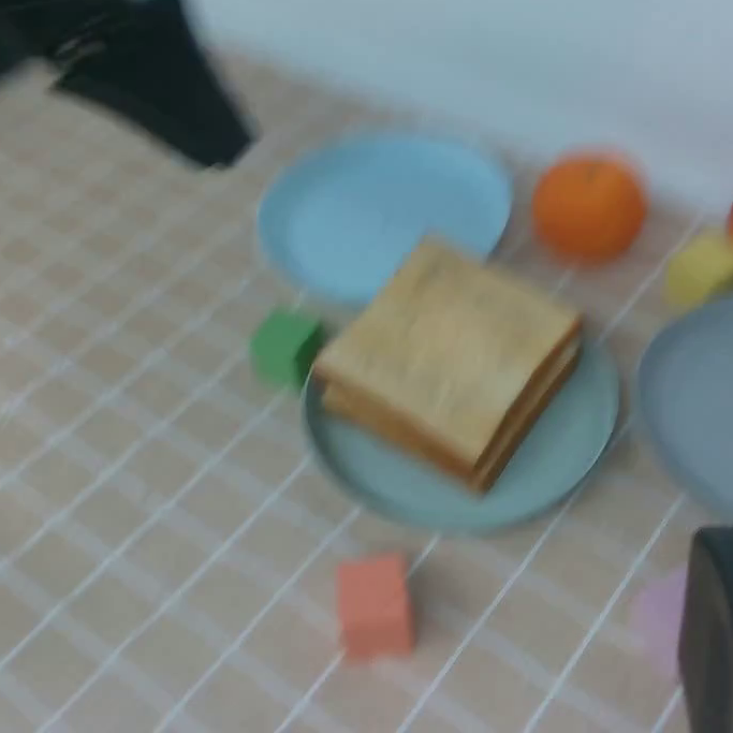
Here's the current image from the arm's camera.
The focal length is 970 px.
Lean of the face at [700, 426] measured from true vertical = 88°
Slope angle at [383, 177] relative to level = 4°
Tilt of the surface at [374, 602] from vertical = 89°
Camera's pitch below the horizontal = 47°
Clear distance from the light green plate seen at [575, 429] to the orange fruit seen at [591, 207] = 0.08 m
